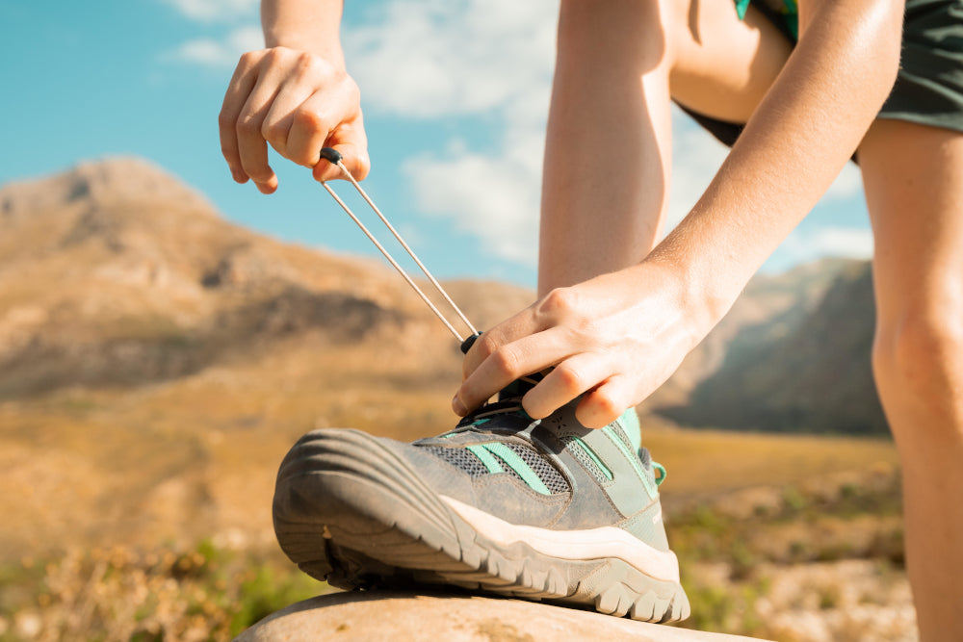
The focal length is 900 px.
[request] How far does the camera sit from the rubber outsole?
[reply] 0.483 metres
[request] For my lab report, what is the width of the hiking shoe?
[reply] 0.126 metres
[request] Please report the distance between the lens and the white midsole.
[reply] 0.568 metres
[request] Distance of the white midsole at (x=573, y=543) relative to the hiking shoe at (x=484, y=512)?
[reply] 0.079 metres
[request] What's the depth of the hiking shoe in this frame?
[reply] 0.521 metres
